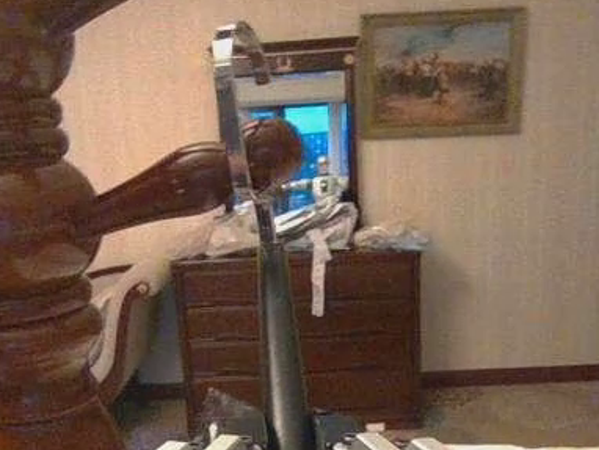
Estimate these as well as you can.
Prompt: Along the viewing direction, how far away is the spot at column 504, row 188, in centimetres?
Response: 344.1

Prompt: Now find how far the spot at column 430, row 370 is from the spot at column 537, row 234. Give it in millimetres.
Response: 955

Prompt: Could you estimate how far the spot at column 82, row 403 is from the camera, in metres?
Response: 0.319

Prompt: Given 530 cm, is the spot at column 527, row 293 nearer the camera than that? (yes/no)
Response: yes

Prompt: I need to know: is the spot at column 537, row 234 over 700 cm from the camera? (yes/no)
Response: no

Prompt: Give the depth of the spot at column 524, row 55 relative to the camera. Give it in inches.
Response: 131.9

